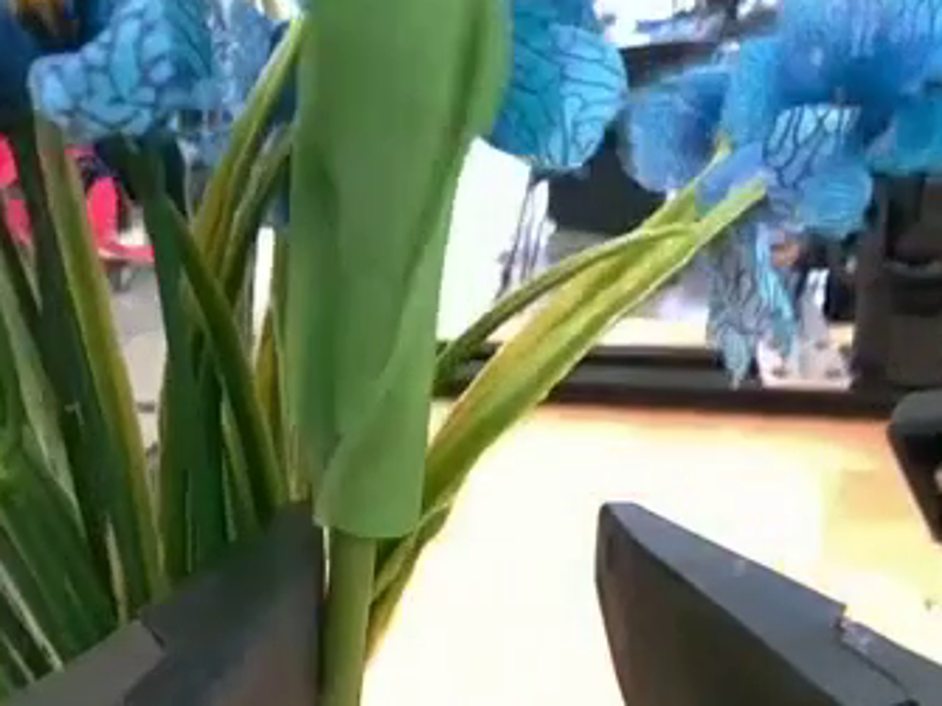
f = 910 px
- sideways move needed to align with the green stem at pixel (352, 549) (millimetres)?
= left by 14
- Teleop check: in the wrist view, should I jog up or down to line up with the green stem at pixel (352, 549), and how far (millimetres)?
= up by 9
